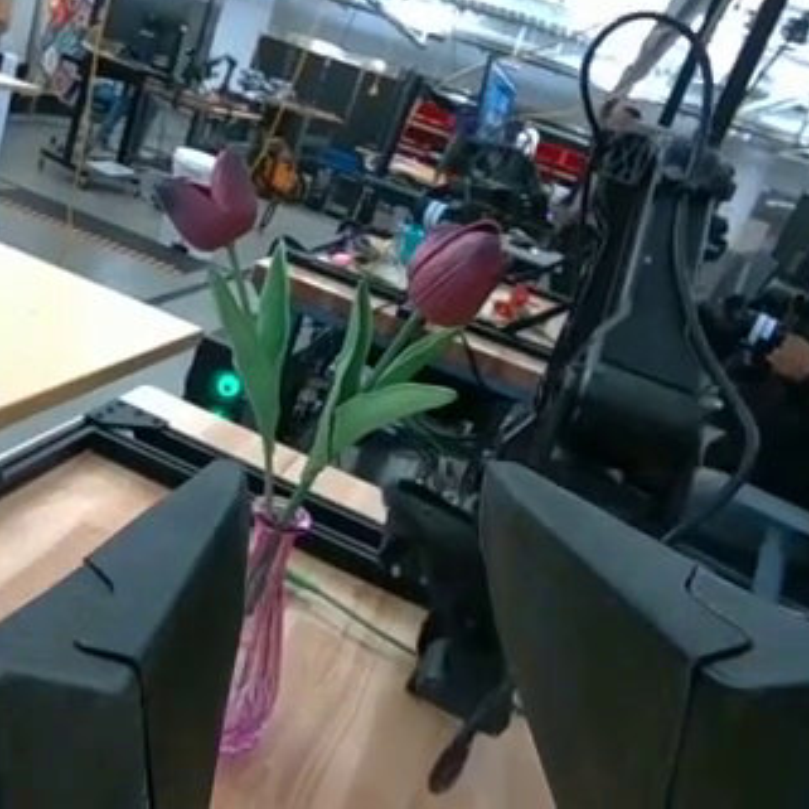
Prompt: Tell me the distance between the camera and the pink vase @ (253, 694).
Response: about 46.9 cm

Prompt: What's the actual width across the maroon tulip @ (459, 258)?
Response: about 4.2 cm

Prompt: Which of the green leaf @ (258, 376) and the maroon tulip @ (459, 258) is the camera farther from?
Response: the green leaf

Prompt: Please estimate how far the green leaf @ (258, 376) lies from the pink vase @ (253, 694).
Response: about 18.8 cm

